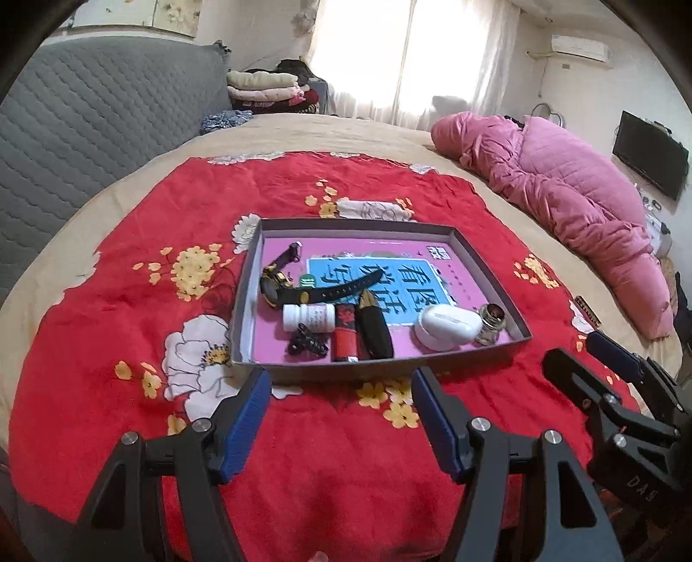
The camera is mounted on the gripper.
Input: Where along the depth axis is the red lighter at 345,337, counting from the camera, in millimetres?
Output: It's 239 mm away.
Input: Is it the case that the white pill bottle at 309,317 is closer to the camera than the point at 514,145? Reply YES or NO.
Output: YES
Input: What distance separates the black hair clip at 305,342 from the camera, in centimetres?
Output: The camera is 22.7 cm from the black hair clip at 305,342.
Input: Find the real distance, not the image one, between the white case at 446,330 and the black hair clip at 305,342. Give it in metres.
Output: Close to 0.128 m.
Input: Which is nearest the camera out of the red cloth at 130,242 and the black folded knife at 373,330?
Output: Should be the black folded knife.
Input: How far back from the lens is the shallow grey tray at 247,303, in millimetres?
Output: I'd say 254 mm.
